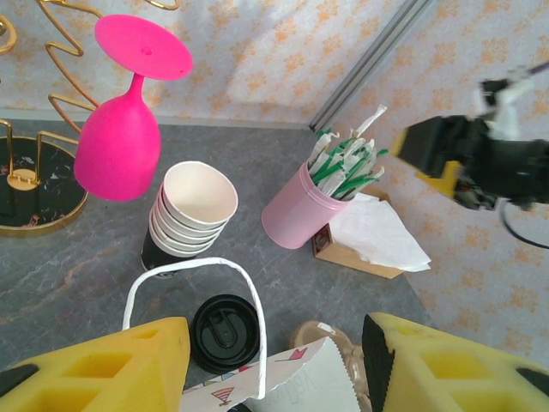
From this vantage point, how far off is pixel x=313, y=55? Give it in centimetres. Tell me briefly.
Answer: The distance from the camera to pixel x=313, y=55 is 76.1 cm.
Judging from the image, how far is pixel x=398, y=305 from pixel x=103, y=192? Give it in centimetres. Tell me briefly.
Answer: The distance of pixel x=398, y=305 from pixel x=103, y=192 is about 61.5 cm.
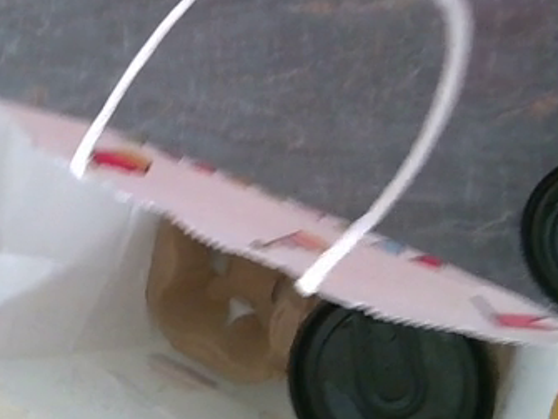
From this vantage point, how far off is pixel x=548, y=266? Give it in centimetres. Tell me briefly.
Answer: The distance from the camera to pixel x=548, y=266 is 35.6 cm.
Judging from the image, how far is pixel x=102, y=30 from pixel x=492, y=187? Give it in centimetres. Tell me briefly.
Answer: The distance of pixel x=102, y=30 from pixel x=492, y=187 is about 31.8 cm.
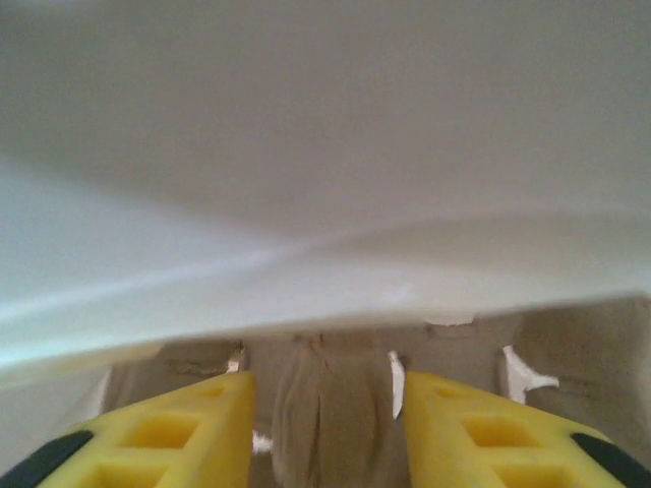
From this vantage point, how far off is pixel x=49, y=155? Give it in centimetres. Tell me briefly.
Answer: The distance from the camera to pixel x=49, y=155 is 31.2 cm.
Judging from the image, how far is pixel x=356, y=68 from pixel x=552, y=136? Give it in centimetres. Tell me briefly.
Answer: The distance of pixel x=356, y=68 from pixel x=552, y=136 is about 14.3 cm.
